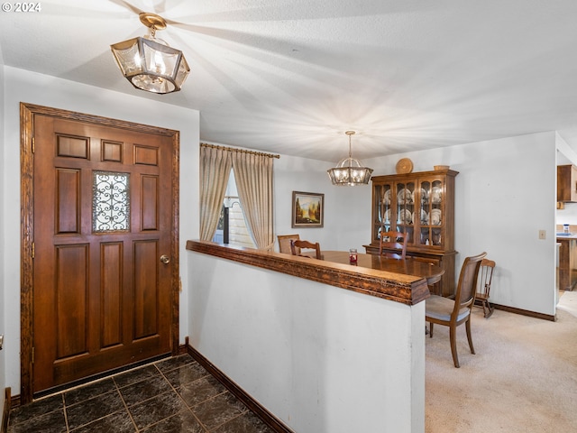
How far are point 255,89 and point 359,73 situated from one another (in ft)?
2.80

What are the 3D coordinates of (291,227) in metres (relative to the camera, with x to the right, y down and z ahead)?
(0.06, 0.20, 5.18)

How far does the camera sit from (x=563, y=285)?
5016 mm

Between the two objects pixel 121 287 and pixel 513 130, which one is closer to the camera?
pixel 121 287

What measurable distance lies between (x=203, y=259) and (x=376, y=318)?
5.71ft

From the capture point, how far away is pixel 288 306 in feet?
5.71

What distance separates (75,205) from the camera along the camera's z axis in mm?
2281

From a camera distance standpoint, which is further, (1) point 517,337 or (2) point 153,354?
(1) point 517,337

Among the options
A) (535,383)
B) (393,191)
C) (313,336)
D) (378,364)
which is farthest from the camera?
(393,191)

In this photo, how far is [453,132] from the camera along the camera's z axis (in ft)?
12.0

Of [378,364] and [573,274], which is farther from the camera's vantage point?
[573,274]

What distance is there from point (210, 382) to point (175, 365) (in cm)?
45

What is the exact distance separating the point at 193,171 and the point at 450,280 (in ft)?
12.8

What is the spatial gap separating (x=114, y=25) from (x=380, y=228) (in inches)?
174

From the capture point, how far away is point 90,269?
2.34 meters

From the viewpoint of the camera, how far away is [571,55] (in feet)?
6.20

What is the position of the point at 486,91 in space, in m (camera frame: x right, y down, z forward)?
(1.65, -1.04, 2.45)

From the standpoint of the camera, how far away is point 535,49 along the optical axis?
71.3 inches

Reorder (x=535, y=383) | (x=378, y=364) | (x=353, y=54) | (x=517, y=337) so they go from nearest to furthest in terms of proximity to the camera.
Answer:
(x=378, y=364) → (x=353, y=54) → (x=535, y=383) → (x=517, y=337)

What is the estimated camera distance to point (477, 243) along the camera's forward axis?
4281 millimetres

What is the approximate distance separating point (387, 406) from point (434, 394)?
128cm

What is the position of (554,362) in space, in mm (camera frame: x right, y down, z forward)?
(2432, 1329, 2678)

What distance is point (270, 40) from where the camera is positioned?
69.3 inches
